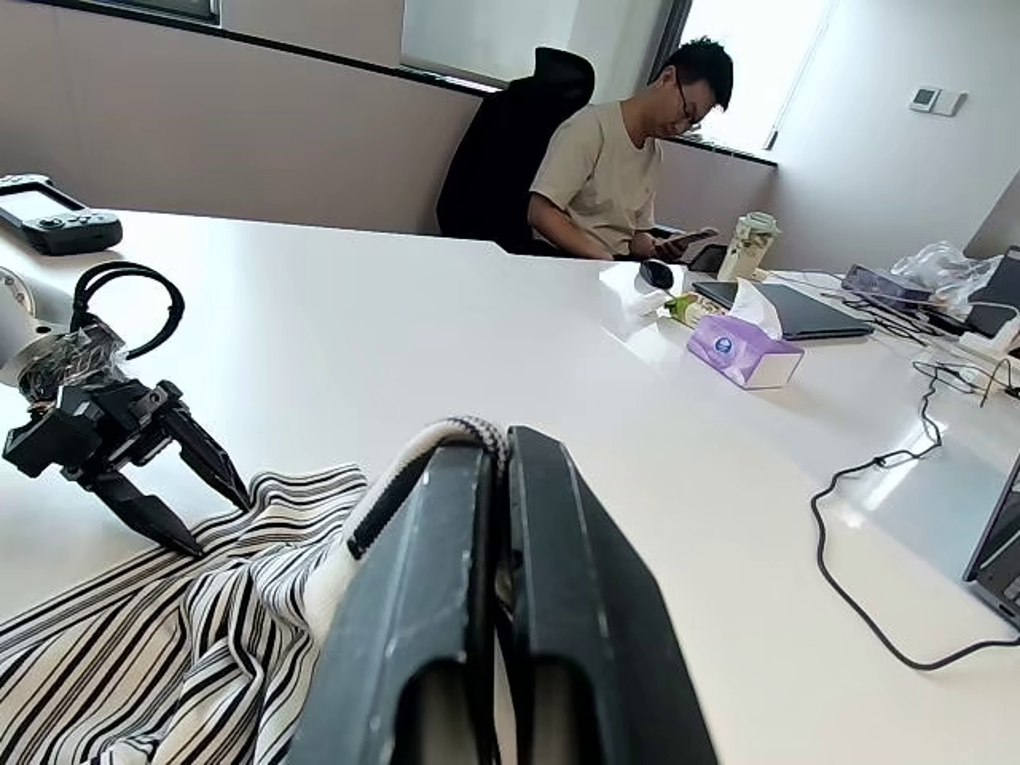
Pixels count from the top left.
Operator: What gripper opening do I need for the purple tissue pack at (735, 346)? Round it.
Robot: around 8 centimeters
